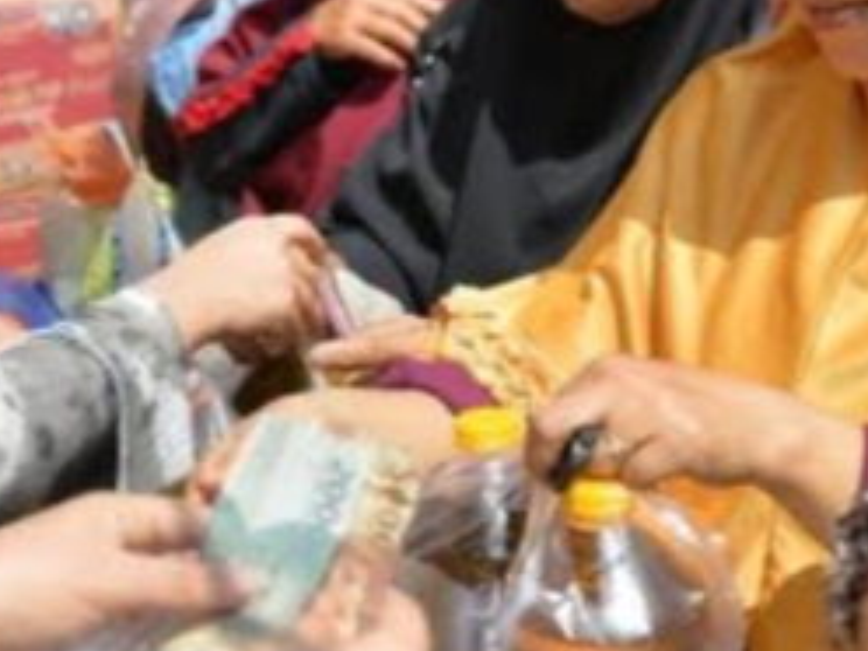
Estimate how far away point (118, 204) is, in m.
2.021
